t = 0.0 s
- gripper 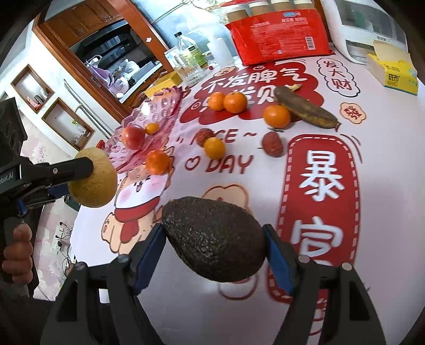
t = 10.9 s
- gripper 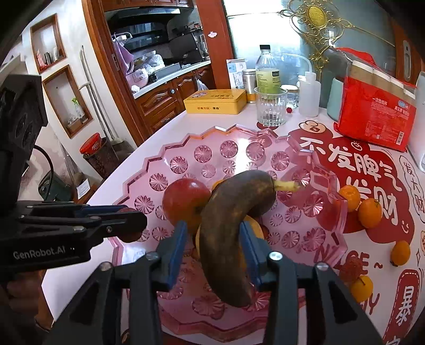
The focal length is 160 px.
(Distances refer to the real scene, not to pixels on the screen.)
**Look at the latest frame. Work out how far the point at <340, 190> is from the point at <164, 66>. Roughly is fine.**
~1.65 m

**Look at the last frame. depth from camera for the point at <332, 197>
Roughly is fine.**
About 0.14 m.

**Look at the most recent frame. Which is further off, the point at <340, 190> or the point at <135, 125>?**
It would be the point at <135, 125>.

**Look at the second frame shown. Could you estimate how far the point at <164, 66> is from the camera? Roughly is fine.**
Looks like 1.21 m.

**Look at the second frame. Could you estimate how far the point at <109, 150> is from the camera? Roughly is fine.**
That's 1.08 m.

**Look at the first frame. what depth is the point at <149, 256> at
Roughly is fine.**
Looks like 0.08 m.

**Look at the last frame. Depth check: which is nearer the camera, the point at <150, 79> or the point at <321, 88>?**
The point at <321, 88>, by the look of it.

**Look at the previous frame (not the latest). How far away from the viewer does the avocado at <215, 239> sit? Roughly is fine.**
Somewhere near 0.08 m.

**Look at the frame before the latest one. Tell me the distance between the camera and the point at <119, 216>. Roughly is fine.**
The depth is 0.30 m.

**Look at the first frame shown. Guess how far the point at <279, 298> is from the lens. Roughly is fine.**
I'd estimate 0.12 m.

